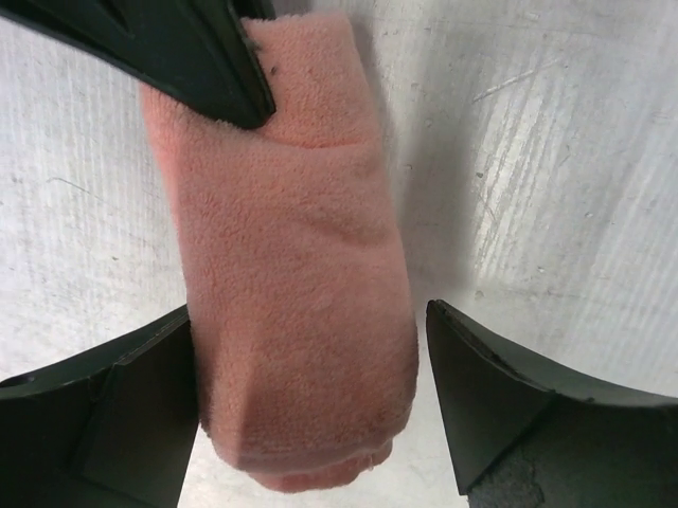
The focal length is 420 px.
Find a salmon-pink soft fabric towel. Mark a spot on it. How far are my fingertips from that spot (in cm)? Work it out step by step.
Where the fingertips would meet: pixel (322, 306), depth: about 14.9 cm
Salmon-pink soft fabric towel: pixel (300, 306), depth: about 11.2 cm
Ahead = object depth - fingertip depth = 11.2 - 14.9 = -3.7 cm
Right of the fingertips: about -0.5 cm
Down from the fingertips: about -0.4 cm
Straight-line distance = sqrt(ahead^2 + right^2 + down^2) = sqrt((-3.7)^2 + (-0.5)^2 + (-0.4)^2) = 3.8 cm
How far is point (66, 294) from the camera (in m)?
0.205
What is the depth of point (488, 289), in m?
0.169
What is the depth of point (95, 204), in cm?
18.2
